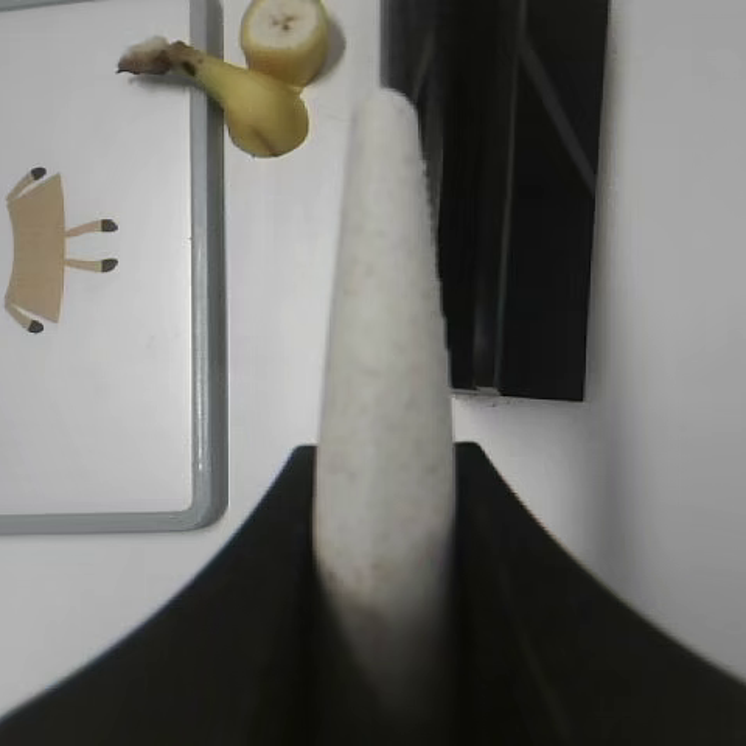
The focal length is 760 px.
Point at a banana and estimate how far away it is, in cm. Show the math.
Position in the image: (266, 117)
Endpoints: (145, 42), (302, 140)
Size in pixels = sqrt((302 - 145)**2 + (140 - 42)**2) = 185 px
Actual size ~ 7.1 cm
Depth = focal length * actual size / size in pixels = 760 * 7.1 / 185 = 29.2 cm
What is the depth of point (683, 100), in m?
0.29
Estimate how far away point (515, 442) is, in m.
0.29
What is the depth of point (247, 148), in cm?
31.1
